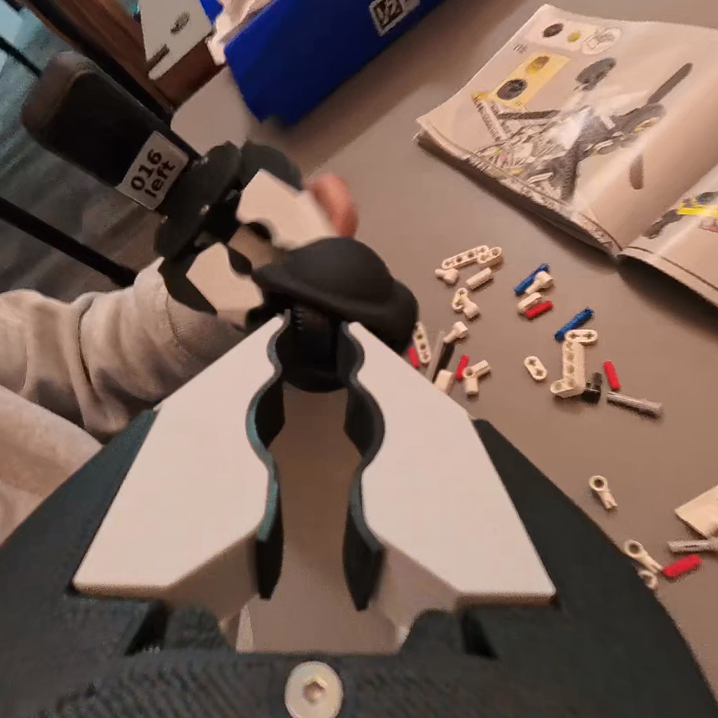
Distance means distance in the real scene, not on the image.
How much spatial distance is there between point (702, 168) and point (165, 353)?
0.368 m

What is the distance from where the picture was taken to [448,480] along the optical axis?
8.1 cm

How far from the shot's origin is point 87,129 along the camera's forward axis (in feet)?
0.720

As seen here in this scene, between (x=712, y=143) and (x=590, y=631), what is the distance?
0.308 m

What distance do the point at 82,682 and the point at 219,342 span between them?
33.3 centimetres

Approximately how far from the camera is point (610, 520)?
0.251 meters

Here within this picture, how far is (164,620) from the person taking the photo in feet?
0.196

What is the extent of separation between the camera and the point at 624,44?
323 millimetres

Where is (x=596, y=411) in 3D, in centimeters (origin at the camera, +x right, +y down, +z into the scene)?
(12.6, 2.9, 27.2)

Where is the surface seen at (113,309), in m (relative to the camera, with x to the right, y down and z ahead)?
(-0.218, -0.044, 0.404)

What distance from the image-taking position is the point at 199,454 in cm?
8.2

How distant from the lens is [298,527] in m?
0.324

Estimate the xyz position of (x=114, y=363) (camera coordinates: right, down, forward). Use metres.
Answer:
(-0.216, 0.004, 0.400)

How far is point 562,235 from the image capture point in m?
0.315

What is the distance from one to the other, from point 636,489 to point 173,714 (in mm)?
258

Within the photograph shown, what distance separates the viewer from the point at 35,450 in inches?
12.25

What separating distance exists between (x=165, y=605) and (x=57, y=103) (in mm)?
234

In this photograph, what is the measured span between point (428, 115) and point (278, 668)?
0.403 metres
